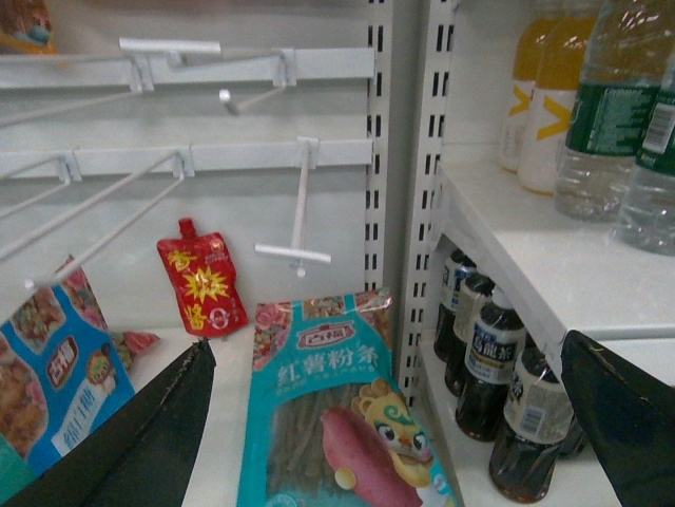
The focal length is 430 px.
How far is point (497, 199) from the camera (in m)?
0.44
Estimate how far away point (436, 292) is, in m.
0.65
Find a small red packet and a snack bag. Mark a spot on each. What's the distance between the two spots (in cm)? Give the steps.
Small red packet: at (197, 261), depth ~ 57.3 cm
Snack bag: at (335, 438), depth ~ 41.2 cm
Gap in the image plane ~ 25.9 cm
Depth gap = 57.3 - 41.2 = 16.1 cm
Straight-line distance = sqrt(gap in the image plane**2 + depth gap**2) = sqrt(25.9**2 + 16.1**2) = 30.5 cm
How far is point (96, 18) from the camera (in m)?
0.43
